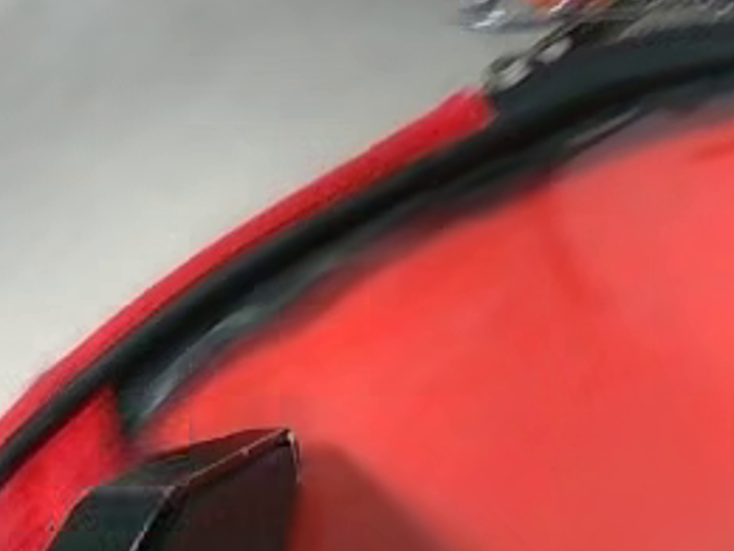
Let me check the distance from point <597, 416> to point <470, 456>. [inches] 0.5 inches.
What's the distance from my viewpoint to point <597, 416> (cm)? 10.2 centimetres.
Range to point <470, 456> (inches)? 4.0 inches.
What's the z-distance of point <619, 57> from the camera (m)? 0.123 metres.
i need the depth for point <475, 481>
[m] 0.100 metres.
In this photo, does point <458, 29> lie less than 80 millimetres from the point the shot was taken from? No.
